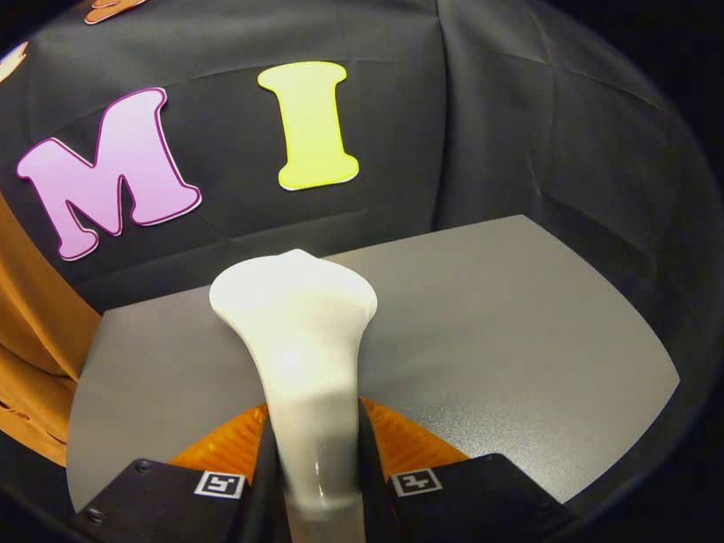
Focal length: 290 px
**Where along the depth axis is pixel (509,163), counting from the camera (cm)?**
Roughly 58.8 cm from the viewpoint.

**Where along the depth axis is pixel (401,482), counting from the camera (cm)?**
Roughly 6.0 cm from the viewpoint.

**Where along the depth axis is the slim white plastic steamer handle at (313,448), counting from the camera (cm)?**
Roughly 9.5 cm from the viewpoint.

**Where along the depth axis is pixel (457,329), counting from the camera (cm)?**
Roughly 18.5 cm from the viewpoint.

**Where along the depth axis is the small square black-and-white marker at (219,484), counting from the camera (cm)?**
Roughly 5.2 cm from the viewpoint.

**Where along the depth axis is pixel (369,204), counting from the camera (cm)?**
Roughly 69.4 cm from the viewpoint.

